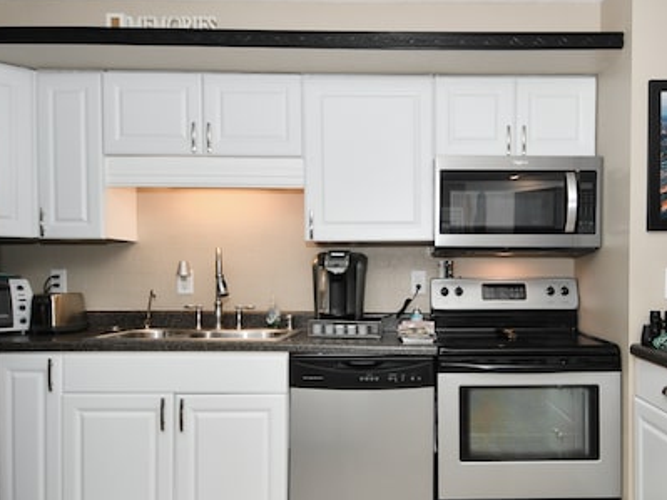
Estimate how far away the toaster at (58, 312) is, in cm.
266.6
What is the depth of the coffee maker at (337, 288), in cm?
279.5
